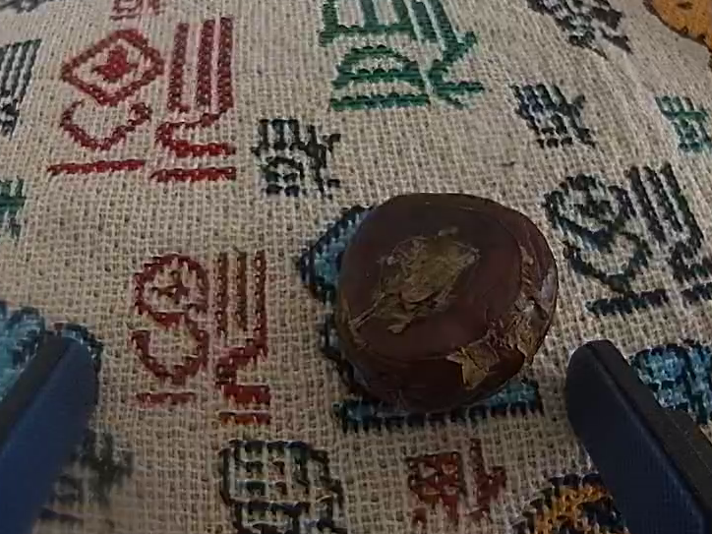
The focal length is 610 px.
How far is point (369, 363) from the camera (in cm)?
9.8
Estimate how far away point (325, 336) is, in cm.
11.8
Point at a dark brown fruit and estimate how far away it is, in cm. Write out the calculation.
Location: (445, 304)
Edges: (332, 304), (554, 304)
Apparent size = 554 - 332 = 222 px
True size: about 3.9 cm
Distance from the camera = focal length * true size / apparent size = 610 * 3.9 / 222 = 10.7 cm
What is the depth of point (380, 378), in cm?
9.9
